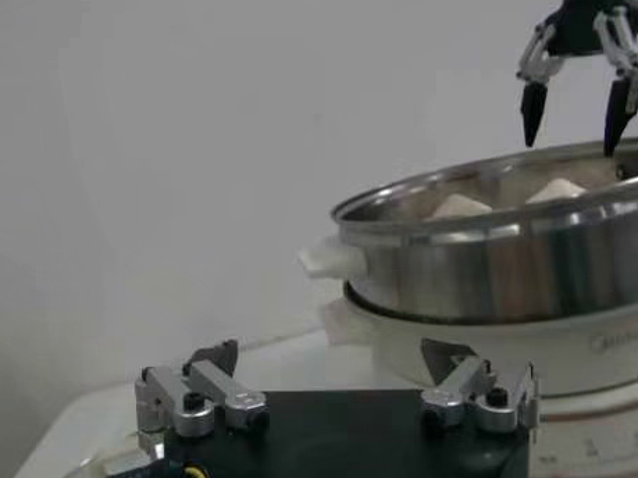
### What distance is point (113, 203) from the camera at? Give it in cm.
Approx. 66.0 centimeters.

